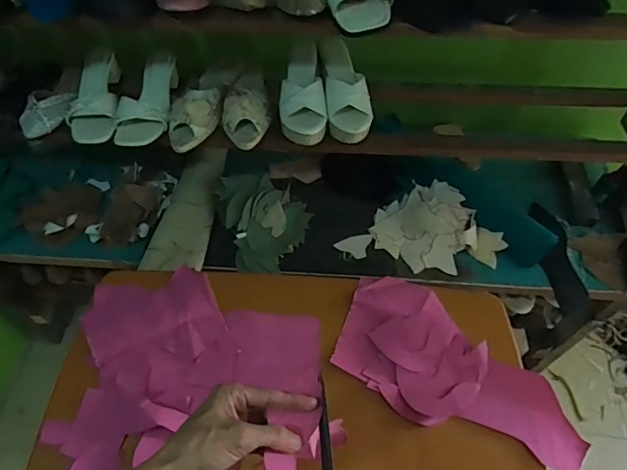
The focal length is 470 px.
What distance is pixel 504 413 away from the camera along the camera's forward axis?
0.746 meters

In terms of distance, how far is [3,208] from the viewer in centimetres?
103.5

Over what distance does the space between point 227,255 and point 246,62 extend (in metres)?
0.413

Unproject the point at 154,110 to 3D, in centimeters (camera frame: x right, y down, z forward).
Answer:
(-29.1, -22.7, 83.9)

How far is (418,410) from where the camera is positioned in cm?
73.2

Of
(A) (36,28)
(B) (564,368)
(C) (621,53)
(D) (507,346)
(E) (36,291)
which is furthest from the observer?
(B) (564,368)

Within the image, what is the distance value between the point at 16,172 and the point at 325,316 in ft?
2.702

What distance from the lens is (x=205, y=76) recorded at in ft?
3.021

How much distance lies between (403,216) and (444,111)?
0.373 metres

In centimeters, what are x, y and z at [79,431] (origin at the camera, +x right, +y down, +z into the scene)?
(-35.3, 29.7, 68.5)

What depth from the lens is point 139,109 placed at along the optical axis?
0.849 metres

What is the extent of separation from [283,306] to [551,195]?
694mm

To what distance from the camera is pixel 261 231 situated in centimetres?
99.3

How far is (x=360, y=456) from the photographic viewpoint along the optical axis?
0.690 meters

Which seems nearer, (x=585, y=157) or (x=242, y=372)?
(x=242, y=372)

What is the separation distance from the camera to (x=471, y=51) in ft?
3.854

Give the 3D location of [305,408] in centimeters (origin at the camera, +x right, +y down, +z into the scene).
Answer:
(-0.8, 16.7, 45.3)

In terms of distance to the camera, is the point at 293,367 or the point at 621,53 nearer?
the point at 293,367

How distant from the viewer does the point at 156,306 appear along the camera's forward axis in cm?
80.0

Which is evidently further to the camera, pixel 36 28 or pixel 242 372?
pixel 36 28

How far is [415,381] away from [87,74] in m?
0.822

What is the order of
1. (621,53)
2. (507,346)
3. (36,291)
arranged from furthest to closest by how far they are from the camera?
1. (36,291)
2. (621,53)
3. (507,346)

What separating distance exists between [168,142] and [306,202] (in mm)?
354
